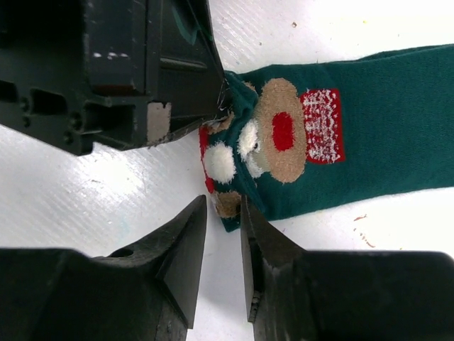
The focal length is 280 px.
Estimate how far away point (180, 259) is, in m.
0.09
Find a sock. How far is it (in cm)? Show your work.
Position in the image: (316, 136)
Edges: (321, 63), (343, 203)
Size in the image = √((343 - 321)² + (203 - 63)²) = 142 px
True size ≈ 8.1 cm
Depth = focal length × true size / size in the image = 280 × 8.1 / 142 = 16.0 cm
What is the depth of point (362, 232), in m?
0.18
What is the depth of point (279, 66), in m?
0.15
